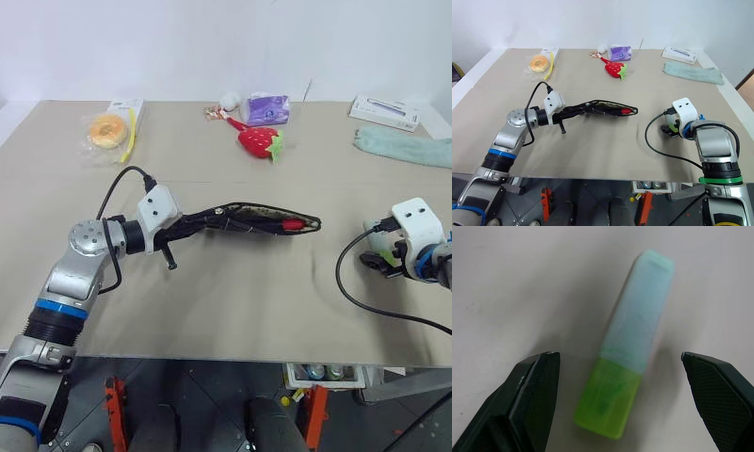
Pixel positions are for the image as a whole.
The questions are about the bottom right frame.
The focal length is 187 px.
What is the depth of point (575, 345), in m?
0.102
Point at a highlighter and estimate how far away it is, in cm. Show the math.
Location: (629, 366)
Endpoints: (605, 334), (651, 352)
Apparent size = √((651 − 605)² + (352 − 334)²) = 49 px
Real size ≈ 2.7 cm
Depth = focal length × real size / apparent size = 187 × 2.7 / 49 = 10.3 cm
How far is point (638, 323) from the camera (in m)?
0.103
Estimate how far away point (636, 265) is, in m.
0.118
